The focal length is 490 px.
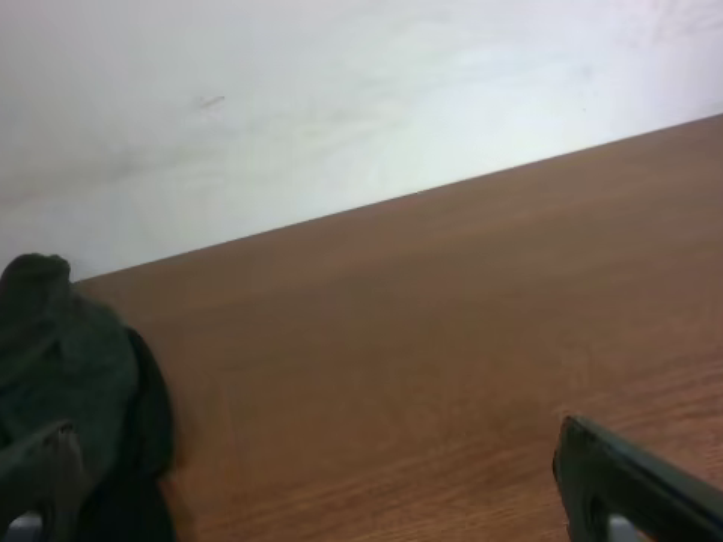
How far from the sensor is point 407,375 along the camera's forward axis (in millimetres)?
356

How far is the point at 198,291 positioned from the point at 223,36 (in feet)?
0.906

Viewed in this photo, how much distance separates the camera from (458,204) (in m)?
0.585

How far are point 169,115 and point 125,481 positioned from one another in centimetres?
40.3

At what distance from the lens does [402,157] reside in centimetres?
61.8

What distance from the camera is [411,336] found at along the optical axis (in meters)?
0.394

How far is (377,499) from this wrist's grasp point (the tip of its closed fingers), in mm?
205

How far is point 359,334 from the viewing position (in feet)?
1.329

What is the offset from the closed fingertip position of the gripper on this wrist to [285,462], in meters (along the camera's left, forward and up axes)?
(0.040, 0.211, -0.088)

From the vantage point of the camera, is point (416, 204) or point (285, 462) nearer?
point (285, 462)

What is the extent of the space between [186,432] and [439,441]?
0.177 meters

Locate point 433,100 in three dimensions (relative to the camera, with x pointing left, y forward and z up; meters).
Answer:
(-0.084, 0.592, 0.204)

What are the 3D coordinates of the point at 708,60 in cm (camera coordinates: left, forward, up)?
(-43.0, 63.8, 26.2)

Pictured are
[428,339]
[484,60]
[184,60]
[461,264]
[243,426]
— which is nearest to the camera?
[243,426]

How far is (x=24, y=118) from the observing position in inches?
20.16

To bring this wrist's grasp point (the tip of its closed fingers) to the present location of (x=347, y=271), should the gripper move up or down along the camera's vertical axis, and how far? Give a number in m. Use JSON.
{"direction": "up", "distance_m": 0.033}

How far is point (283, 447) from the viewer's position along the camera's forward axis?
317 mm

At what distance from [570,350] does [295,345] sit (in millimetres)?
208

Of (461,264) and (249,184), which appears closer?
(461,264)

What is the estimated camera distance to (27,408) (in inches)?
13.00

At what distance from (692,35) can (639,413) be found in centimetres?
54.1

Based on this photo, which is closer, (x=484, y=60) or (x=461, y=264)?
(x=461, y=264)

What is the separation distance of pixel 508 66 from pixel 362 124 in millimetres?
184

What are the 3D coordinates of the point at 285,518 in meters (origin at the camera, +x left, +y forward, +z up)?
(0.043, 0.272, -0.140)

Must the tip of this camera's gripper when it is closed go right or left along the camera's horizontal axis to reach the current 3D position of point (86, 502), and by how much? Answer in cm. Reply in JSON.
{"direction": "left", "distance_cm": 15.7}

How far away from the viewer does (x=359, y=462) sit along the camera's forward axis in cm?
29.8

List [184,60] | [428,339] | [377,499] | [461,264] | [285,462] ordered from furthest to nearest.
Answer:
[184,60] → [461,264] → [428,339] → [285,462] → [377,499]
